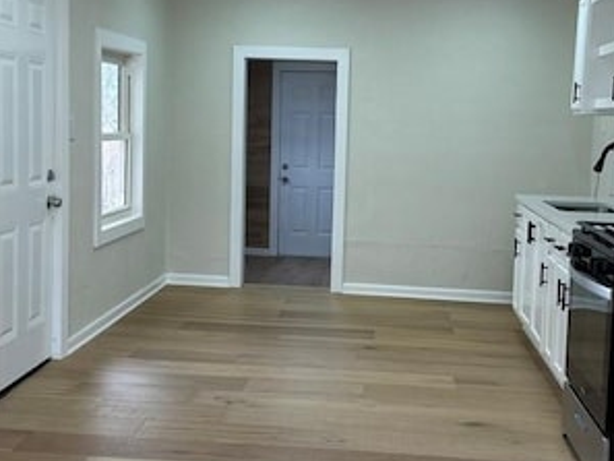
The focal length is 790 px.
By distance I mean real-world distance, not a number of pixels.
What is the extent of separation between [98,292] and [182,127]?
6.29 feet

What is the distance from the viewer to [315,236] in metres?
8.45

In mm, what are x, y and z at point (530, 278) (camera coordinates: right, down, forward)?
(1407, 295, 5050)

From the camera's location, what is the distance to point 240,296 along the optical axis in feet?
20.7

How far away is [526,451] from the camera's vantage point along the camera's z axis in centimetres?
351

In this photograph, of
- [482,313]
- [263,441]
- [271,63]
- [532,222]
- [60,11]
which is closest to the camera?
[263,441]

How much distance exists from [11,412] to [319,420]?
57.0 inches

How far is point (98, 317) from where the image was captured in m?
5.07

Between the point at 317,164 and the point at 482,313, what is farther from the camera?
the point at 317,164

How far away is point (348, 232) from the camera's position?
6467mm

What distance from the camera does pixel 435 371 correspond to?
459 centimetres

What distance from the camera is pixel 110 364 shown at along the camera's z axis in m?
4.48

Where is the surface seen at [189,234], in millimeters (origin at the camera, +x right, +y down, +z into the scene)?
(-987, 29, 6605)

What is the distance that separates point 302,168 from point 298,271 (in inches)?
53.7

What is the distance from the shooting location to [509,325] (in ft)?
18.5

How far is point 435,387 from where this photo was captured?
431 cm

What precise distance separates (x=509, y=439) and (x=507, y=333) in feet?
6.06

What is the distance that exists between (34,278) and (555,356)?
2.78m

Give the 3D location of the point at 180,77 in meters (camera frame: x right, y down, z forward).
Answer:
(-1.04, -1.26, 6.42)

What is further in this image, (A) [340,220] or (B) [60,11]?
(A) [340,220]

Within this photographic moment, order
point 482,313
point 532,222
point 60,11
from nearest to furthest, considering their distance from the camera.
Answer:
point 60,11
point 532,222
point 482,313

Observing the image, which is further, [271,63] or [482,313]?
[271,63]

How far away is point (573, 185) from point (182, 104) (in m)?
3.18
